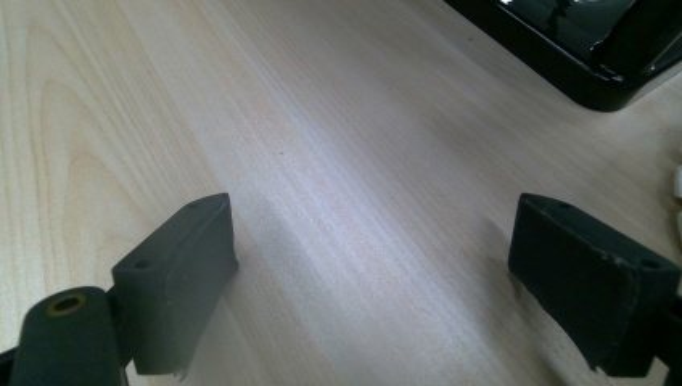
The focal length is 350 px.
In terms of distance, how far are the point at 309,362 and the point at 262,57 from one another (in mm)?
117

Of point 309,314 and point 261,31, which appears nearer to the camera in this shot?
point 309,314

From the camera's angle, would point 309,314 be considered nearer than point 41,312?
No

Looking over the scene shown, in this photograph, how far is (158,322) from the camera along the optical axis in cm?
6.2

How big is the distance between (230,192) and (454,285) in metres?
0.07

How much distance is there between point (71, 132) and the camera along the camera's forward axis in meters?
0.13

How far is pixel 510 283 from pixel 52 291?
131mm

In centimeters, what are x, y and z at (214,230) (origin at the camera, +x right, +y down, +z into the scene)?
(-2.8, 0.9, 7.9)

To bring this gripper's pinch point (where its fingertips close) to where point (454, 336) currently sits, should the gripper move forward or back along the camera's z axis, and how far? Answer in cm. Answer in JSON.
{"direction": "back", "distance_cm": 2.1}

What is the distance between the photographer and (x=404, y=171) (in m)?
0.12

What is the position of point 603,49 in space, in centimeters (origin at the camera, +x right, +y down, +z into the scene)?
(9.0, -4.9, 11.9)

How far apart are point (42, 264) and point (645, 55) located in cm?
19.9

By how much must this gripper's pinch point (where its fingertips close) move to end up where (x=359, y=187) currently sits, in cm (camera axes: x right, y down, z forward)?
(-0.3, -0.8, 0.2)

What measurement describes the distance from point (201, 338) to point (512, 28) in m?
0.15

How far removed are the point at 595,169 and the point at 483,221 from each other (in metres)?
0.04

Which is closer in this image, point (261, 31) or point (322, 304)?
point (322, 304)

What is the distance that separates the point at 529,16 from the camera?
0.13 metres

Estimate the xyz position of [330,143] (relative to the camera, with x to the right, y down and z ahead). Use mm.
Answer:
(-3, -17, 123)

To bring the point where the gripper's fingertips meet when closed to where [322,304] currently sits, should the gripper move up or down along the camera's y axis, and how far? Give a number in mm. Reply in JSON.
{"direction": "down", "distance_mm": 24}

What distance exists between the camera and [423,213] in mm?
109

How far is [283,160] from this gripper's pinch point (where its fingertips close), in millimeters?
34

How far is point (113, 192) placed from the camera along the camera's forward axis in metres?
0.12

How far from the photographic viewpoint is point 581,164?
117 mm

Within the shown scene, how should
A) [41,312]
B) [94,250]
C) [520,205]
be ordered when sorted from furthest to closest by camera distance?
1. [94,250]
2. [520,205]
3. [41,312]

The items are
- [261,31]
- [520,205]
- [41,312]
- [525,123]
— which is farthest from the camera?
[261,31]

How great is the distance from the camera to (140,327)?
0.204ft

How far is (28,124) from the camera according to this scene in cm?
12.9
